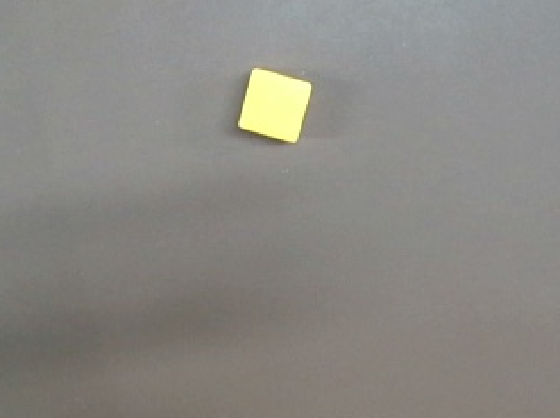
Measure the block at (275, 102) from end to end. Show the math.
Real size ≈ 5.0 cm
Opposite edges: (266, 134), (283, 76)
Size in pixels = √((283 − 266)² + (134 − 76)²) = 60 px
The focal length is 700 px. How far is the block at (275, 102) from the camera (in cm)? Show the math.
Depth = focal length × real size / size in pixels = 700 × 5.0 / 60 = 58.3 cm
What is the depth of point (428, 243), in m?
0.65
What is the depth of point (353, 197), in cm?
63.7
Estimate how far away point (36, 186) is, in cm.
62.4
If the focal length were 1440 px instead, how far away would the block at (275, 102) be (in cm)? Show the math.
Depth = focal length × real size / size in pixels = 1440 × 5.0 / 60 = 120.0 cm
